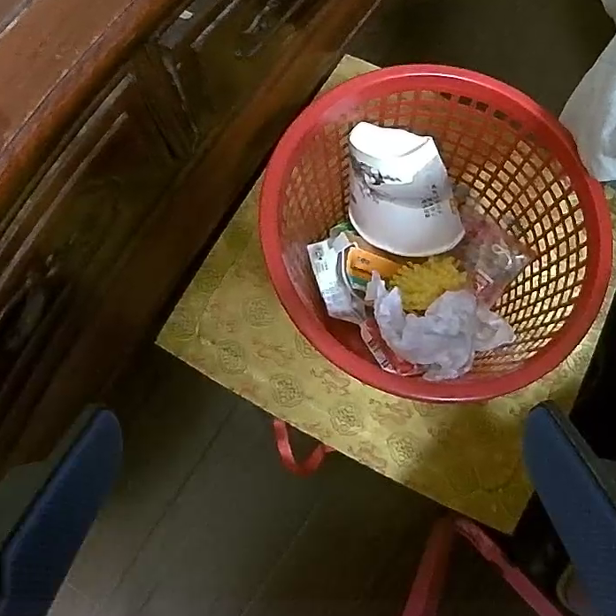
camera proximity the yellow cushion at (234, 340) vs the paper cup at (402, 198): the paper cup
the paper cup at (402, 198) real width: 7.1 cm
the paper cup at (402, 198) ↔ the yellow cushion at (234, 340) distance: 20.6 cm
